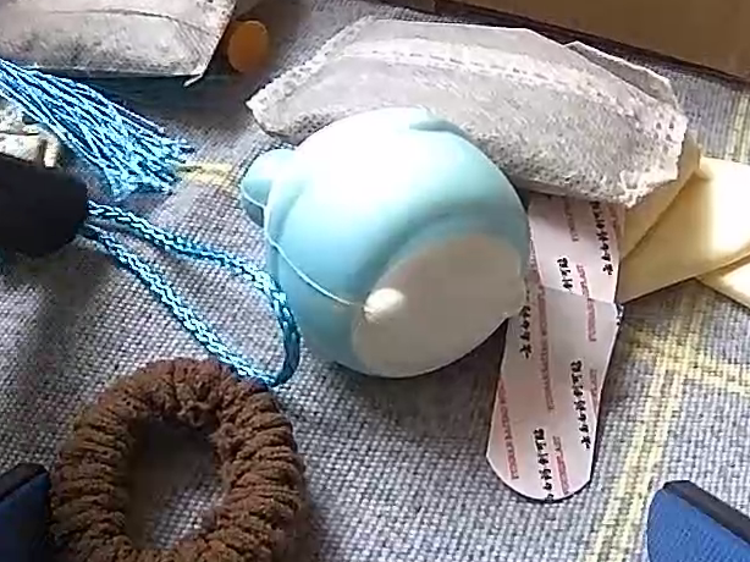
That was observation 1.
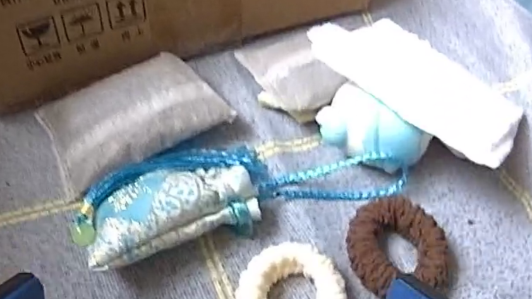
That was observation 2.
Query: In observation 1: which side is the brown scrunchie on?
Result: Left.
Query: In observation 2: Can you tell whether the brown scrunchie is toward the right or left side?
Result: Right.
